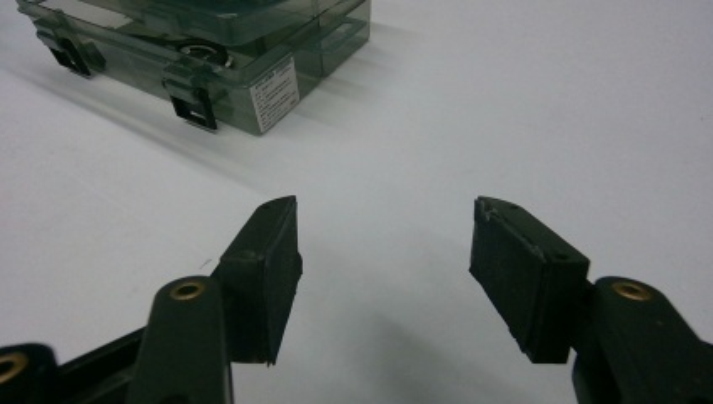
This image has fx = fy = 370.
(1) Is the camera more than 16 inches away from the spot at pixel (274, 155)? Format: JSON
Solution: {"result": false}
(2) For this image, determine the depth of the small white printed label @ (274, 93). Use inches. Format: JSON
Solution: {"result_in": 7.5}
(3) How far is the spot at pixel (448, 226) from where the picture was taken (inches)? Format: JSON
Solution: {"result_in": 6.2}
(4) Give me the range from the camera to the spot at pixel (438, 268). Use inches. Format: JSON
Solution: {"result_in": 5.7}
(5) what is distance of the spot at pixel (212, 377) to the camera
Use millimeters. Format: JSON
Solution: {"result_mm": 48}
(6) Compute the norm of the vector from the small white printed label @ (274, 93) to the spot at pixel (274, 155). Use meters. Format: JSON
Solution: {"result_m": 0.032}
